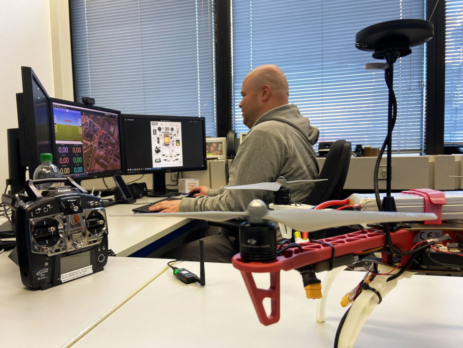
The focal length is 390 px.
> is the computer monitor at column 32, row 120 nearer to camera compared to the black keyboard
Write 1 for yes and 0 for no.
1
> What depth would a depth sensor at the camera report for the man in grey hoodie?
It's 5.9 feet away.
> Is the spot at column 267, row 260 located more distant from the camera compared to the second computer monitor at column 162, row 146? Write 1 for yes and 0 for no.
0
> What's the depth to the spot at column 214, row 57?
About 10.0 feet.
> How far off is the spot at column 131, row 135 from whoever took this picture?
It's about 7.9 feet away.
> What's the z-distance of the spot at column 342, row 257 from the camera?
Its depth is about 2.5 feet.
